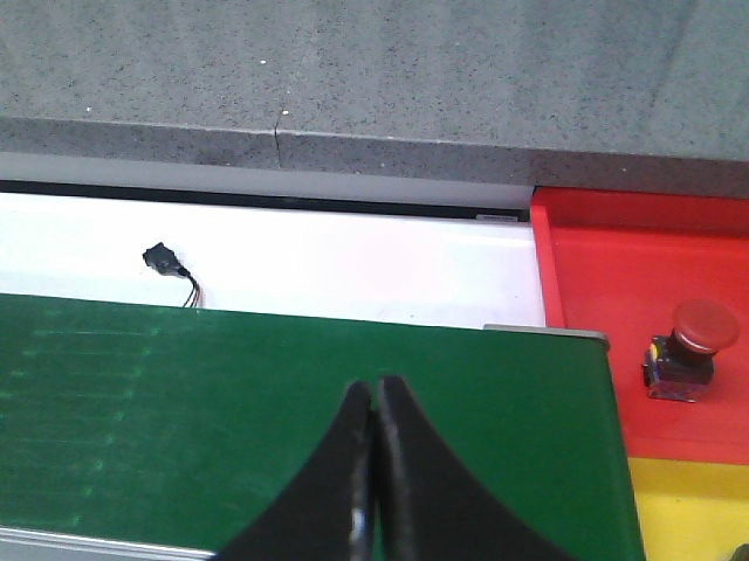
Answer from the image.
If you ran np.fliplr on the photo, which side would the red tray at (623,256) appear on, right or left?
left
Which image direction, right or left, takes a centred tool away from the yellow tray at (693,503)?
left
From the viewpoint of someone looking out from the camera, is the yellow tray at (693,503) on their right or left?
right
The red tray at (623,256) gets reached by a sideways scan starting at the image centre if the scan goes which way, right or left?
right
